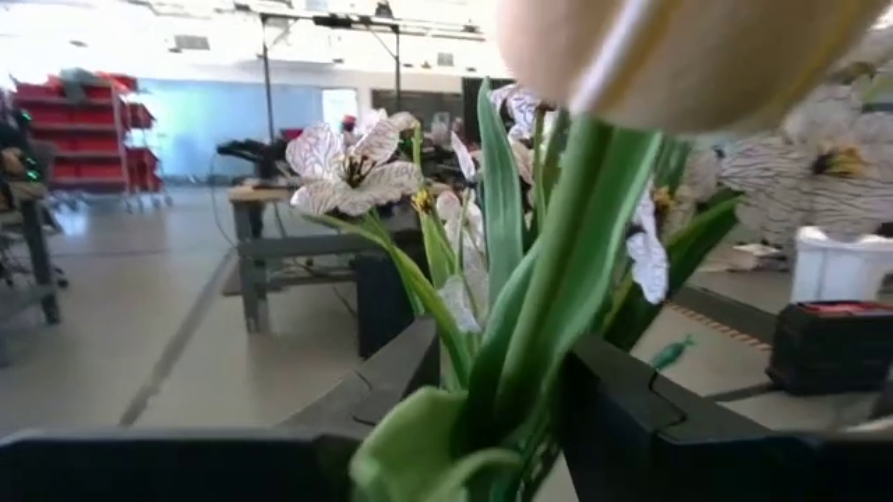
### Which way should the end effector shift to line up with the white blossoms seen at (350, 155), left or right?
left

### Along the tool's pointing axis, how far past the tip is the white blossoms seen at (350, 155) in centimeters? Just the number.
3.0

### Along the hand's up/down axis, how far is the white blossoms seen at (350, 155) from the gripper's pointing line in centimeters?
up 3.9

